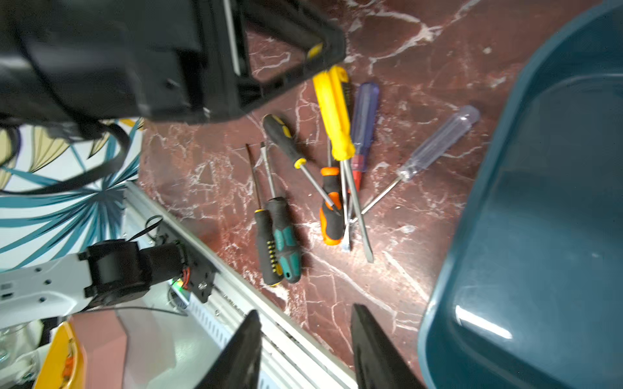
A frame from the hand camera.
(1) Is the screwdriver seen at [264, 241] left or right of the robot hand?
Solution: Left.
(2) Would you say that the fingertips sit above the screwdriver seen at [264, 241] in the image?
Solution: No.
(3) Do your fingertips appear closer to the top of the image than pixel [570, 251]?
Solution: No.
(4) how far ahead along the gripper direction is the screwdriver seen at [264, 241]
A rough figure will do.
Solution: 17 centimetres.
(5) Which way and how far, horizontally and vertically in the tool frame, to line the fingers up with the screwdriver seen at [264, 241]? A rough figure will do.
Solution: Left by 6 centimetres / down by 9 centimetres.
